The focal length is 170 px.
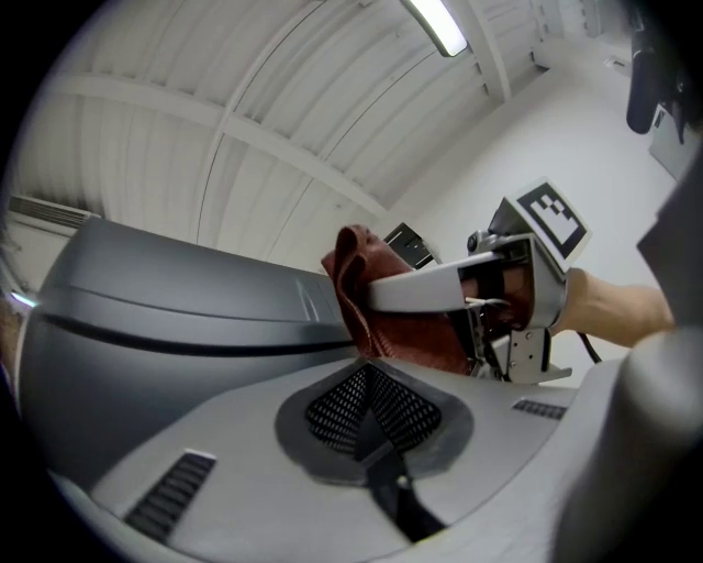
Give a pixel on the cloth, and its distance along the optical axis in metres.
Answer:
(363, 285), 0.129 metres

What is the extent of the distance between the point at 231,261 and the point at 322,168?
1204 mm

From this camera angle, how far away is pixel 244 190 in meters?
1.025

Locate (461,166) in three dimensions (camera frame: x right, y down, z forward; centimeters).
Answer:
(81.7, -87.2, 100.7)

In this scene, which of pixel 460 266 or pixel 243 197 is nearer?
pixel 460 266

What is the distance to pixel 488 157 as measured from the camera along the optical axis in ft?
2.810

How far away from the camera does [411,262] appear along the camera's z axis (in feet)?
1.797

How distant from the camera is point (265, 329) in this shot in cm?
12.6

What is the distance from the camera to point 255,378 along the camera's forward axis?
0.320ft

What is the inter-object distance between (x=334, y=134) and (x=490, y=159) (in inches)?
44.89

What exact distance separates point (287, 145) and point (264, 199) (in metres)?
0.468

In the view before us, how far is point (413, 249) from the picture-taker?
0.487 metres

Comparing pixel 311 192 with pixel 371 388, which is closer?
pixel 371 388

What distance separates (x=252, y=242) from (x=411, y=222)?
144.9 cm

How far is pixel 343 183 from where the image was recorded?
121.3 cm

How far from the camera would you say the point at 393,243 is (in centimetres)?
44.0

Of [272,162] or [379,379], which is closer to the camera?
[379,379]

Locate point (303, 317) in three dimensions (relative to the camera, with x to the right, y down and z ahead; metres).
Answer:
(-0.055, 0.040, 0.166)
